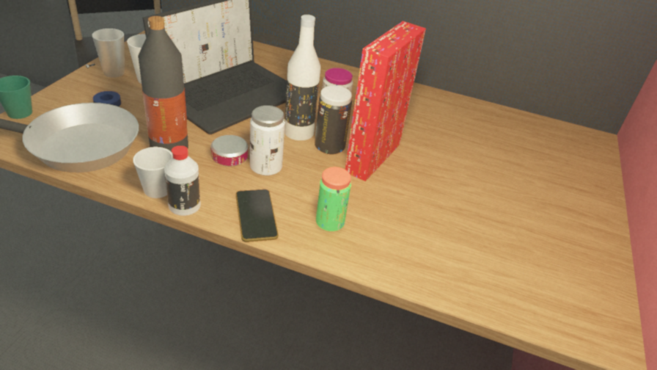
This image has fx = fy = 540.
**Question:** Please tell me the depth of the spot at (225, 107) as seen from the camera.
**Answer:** roughly 1.40 meters

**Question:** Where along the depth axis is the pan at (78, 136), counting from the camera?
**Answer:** roughly 1.26 meters

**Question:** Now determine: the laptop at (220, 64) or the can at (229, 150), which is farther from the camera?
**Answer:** the laptop

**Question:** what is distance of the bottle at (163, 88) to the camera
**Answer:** roughly 1.12 meters

